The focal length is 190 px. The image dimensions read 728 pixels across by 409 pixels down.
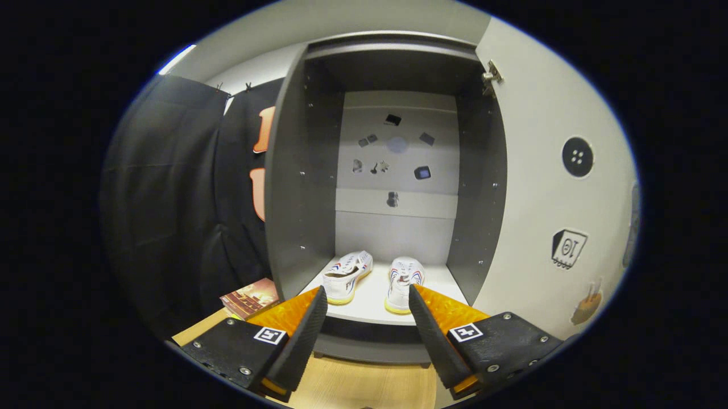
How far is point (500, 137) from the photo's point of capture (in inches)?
8.34

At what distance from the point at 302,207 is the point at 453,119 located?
1.604ft

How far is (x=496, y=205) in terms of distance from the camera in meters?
0.240

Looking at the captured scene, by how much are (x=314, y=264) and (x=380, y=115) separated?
19.42 inches

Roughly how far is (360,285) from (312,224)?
182mm

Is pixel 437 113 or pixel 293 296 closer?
pixel 293 296

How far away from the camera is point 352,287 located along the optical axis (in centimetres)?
30.9

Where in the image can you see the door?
(545,188)

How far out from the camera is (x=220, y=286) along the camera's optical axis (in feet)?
2.176

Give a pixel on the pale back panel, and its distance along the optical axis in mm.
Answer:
(397, 165), 484 mm

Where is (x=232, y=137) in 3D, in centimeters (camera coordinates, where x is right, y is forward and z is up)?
(-75.2, 73.8, 46.9)

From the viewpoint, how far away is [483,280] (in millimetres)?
242

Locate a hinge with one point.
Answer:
(491, 75)

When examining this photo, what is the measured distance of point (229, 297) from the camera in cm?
42.7

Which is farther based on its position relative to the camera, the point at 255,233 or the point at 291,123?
the point at 255,233

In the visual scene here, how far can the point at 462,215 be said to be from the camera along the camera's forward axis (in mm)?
416

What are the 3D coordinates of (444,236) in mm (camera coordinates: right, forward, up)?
(205, 477, -75)

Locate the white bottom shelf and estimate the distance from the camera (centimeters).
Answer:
(369, 296), 33.2 centimeters

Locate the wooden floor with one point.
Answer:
(364, 387)

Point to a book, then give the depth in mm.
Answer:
(250, 299), 463 mm

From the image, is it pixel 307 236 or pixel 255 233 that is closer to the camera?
pixel 307 236

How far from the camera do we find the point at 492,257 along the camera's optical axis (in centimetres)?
23.3

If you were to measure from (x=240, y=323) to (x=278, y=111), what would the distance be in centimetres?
29.8
